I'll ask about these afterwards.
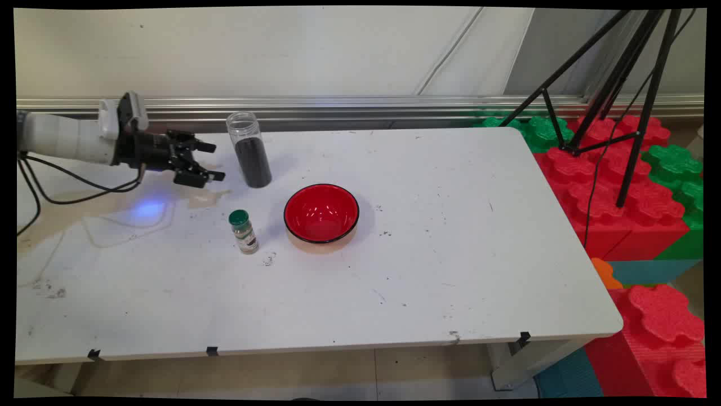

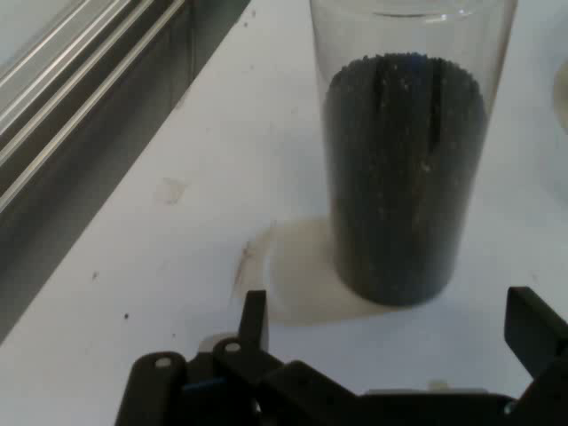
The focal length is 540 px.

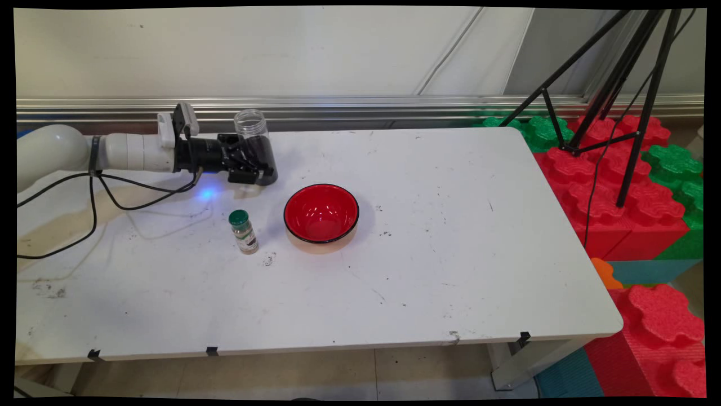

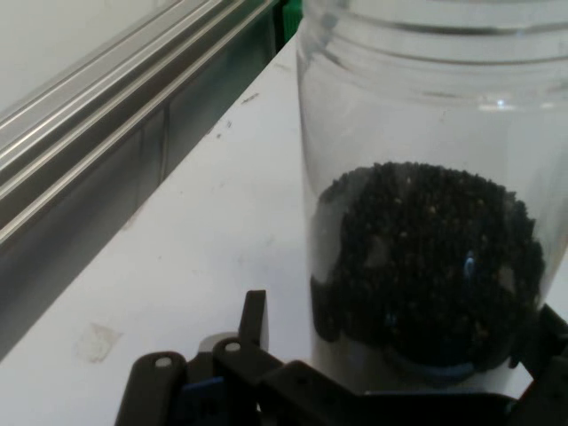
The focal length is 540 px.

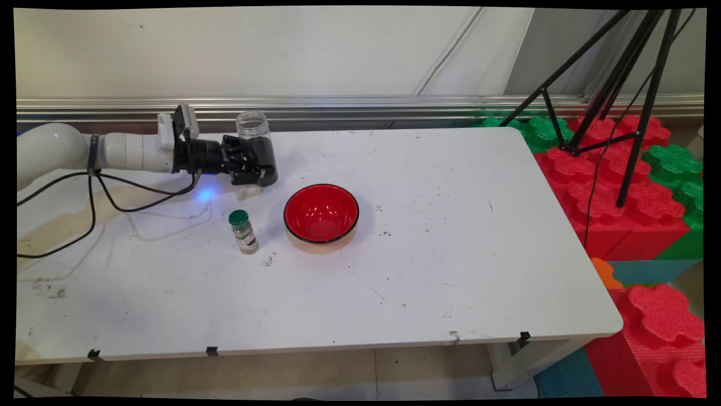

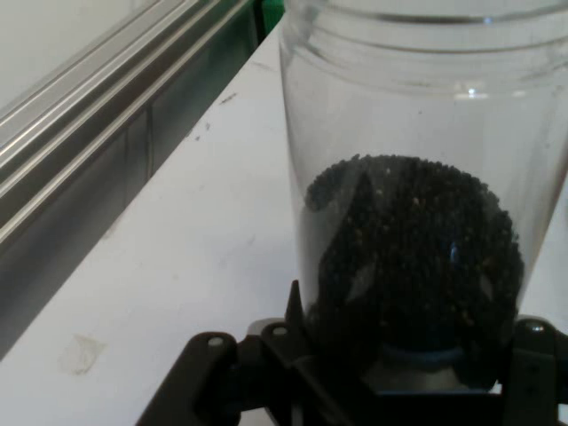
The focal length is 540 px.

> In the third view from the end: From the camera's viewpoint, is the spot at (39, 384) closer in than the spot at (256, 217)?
yes
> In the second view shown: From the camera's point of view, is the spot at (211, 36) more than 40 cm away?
yes
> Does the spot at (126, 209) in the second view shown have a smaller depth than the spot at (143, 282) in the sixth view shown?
no
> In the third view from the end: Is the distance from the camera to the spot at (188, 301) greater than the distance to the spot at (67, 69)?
no
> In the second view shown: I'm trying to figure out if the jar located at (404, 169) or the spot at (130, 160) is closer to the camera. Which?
the jar located at (404, 169)
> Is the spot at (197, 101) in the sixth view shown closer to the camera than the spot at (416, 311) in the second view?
no
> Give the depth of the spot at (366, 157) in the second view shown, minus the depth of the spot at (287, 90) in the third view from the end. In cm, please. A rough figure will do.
-23 cm
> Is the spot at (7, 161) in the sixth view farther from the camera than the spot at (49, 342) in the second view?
yes
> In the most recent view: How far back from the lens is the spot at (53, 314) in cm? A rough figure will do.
approximately 28 cm
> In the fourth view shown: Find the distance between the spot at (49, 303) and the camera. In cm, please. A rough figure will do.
approximately 57 cm
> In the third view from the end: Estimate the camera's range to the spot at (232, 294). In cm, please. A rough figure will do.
approximately 28 cm
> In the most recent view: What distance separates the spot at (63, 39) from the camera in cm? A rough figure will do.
approximately 56 cm
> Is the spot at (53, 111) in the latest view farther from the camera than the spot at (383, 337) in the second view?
yes
